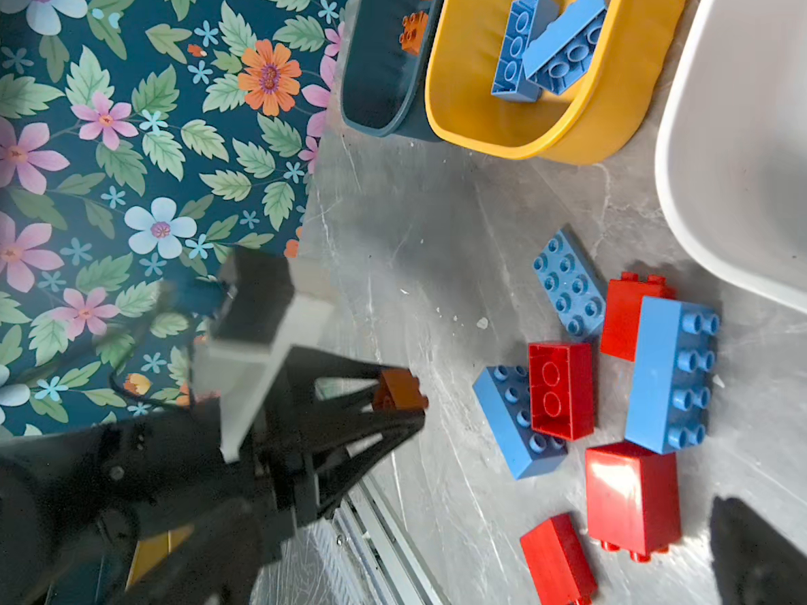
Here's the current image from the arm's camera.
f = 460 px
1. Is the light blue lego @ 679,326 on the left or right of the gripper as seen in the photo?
Right.
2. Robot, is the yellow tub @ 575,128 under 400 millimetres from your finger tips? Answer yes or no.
Yes.
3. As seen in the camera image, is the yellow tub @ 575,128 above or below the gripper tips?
Above.
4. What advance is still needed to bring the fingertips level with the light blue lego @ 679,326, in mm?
Approx. 109 millimetres.
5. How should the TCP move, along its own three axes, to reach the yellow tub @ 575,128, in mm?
Right: 51 millimetres, up: 42 millimetres, forward: 173 millimetres.
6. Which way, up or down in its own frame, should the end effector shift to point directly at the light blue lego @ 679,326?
Down.
